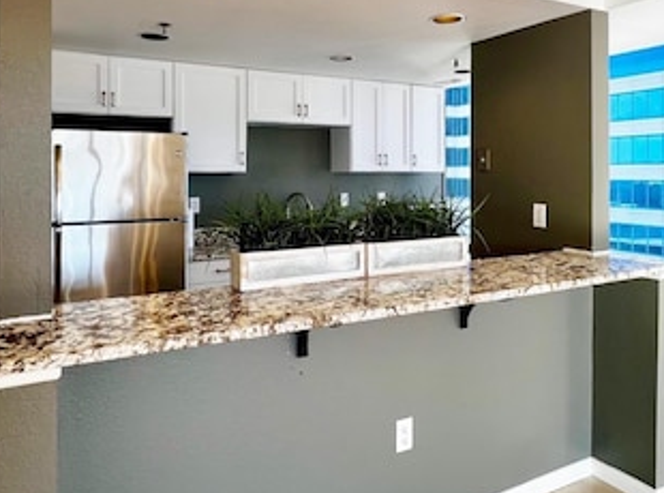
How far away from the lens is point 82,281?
9.50 ft

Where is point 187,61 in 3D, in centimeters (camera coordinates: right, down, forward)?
(-92, -119, 341)

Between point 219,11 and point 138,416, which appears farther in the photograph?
point 219,11

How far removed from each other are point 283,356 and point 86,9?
1.73 meters

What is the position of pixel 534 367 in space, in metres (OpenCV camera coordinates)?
(0.86, 0.49, 2.48)

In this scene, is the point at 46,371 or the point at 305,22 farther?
the point at 305,22

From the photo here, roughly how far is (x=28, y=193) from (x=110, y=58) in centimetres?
214

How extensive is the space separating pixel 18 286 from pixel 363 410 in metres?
1.17

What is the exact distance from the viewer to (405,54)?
3.31 meters

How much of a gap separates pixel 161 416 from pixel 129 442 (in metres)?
0.10

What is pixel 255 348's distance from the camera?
5.86 ft

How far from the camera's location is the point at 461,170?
464 cm

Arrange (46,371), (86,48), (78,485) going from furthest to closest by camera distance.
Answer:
(86,48), (78,485), (46,371)

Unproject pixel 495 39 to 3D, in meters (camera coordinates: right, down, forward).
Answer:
(0.89, -1.13, 2.90)

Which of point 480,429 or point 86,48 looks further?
point 86,48

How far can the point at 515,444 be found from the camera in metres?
2.47

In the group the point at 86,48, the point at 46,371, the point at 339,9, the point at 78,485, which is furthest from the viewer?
the point at 86,48

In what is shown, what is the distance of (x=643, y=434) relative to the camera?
247 centimetres

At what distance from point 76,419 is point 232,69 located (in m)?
2.62

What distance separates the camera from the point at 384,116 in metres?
4.20

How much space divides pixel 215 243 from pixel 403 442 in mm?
1964

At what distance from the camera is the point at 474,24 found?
2630mm

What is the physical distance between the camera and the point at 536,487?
2.55 metres
